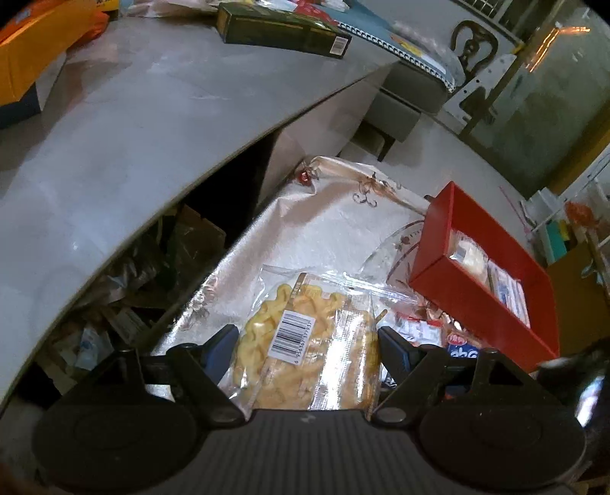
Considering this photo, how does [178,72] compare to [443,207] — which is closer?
[178,72]

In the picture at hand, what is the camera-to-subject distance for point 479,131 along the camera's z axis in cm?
150.4

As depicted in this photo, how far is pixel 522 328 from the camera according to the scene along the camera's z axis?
0.284m

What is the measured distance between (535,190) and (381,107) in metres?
1.552

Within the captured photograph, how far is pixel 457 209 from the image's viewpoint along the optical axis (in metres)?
0.417

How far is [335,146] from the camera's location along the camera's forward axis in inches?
23.25

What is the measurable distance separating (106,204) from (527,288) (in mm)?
626

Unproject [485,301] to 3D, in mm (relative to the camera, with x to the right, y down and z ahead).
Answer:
(213, 44, 291)

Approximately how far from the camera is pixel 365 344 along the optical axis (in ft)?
0.442

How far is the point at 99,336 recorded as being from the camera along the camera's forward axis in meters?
0.274

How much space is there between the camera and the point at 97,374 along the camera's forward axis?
0.066 metres

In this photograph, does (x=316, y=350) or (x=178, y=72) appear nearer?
(x=316, y=350)

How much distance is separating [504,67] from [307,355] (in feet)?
7.327

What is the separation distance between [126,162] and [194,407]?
0.147 meters

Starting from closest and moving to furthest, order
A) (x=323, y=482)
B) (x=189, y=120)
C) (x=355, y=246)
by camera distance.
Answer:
(x=323, y=482) < (x=189, y=120) < (x=355, y=246)

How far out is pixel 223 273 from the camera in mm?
243

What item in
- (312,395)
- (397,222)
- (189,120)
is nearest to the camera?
(312,395)

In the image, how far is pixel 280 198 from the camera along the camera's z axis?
29.4 centimetres

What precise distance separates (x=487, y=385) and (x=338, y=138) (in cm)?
58.2

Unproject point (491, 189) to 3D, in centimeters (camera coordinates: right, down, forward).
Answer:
(104.8, -43.1, 132.9)

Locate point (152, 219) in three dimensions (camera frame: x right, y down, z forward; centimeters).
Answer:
(-7.8, -2.3, 12.6)

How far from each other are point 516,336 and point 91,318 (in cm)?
55.1

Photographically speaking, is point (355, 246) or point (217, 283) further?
point (355, 246)
